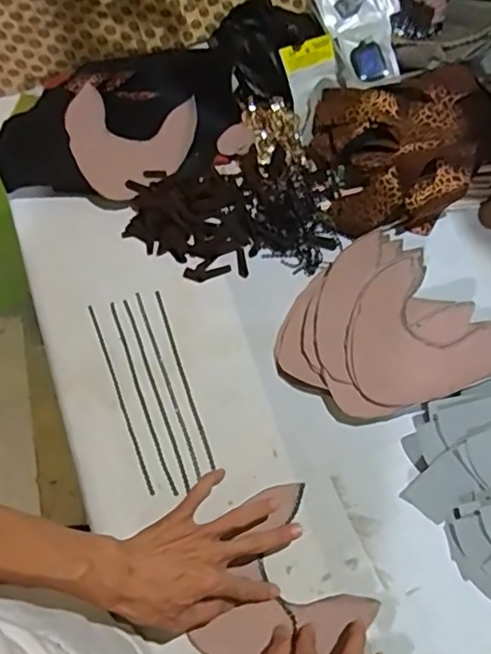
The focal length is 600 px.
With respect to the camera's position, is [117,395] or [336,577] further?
[117,395]

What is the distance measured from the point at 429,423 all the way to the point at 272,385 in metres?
0.17

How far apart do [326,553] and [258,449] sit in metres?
0.13

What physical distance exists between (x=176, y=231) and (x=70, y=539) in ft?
1.32

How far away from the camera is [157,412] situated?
67.1 centimetres

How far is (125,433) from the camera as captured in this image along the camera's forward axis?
0.66 meters

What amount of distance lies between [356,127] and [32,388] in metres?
1.12

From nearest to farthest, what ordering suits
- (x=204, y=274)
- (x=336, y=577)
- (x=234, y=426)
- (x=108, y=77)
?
1. (x=336, y=577)
2. (x=234, y=426)
3. (x=204, y=274)
4. (x=108, y=77)

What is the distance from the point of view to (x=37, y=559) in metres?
0.43

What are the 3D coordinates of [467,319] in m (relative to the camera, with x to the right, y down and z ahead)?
(0.249, -0.008, 0.669)

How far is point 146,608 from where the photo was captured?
49.7cm

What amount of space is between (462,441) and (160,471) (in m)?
0.32

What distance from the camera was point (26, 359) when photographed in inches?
60.01

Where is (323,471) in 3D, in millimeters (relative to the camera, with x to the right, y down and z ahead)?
(83, 154, 631)

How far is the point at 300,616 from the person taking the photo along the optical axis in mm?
573

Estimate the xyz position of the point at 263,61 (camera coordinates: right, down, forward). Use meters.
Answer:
(0.023, -0.335, 0.771)

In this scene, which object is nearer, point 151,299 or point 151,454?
point 151,454

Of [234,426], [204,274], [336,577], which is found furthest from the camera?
[204,274]

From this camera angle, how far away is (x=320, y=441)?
2.112 feet

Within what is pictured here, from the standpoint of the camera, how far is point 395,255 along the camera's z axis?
0.71 m

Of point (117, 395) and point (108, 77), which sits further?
point (108, 77)

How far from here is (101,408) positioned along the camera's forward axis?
2.207 ft

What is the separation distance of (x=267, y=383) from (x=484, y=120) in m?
0.42
